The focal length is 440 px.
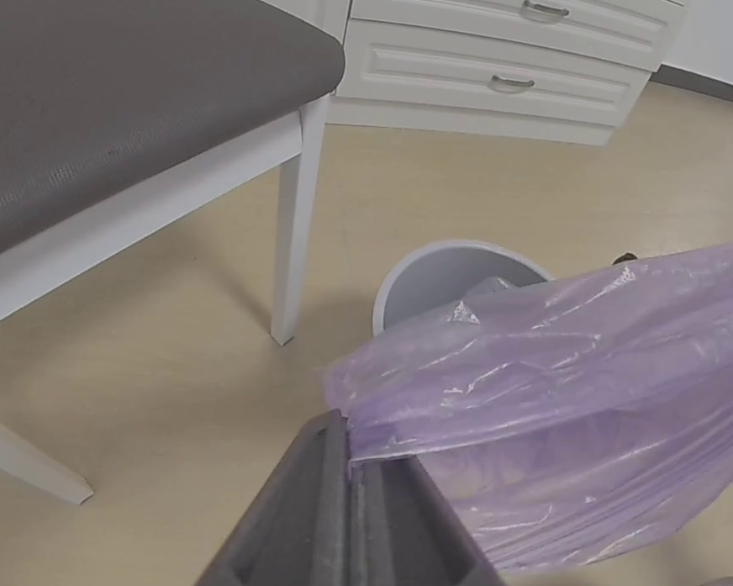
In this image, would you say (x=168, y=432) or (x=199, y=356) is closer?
(x=168, y=432)

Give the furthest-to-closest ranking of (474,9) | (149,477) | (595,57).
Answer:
(595,57), (474,9), (149,477)

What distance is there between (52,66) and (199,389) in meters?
0.442

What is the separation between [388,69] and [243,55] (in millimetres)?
662

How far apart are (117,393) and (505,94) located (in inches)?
37.76

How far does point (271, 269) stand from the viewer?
27.01 inches

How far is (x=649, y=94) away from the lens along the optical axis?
1465 mm

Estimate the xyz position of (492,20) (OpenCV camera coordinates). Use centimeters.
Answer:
(26.1, -53.1, 74.1)

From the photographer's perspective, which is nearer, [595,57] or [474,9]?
[474,9]

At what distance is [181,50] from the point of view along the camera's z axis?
0.239 m

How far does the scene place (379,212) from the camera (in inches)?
31.77

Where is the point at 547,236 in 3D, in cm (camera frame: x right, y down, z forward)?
(37.1, -10.5, 85.4)

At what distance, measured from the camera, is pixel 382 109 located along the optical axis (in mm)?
916

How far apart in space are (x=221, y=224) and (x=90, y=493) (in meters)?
0.456

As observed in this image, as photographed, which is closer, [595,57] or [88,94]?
[88,94]

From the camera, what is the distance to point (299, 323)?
64.5 centimetres

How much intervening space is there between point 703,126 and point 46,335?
2.132m

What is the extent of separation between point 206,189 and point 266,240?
44.1 cm

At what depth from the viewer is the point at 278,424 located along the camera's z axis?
0.558 metres

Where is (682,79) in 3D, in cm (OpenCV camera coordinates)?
(145.5, -88.3, 155.2)

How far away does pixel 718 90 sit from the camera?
1.622 m

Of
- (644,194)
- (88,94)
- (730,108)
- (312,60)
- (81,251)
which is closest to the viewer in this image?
(88,94)

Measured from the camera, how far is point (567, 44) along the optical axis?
80.5 centimetres
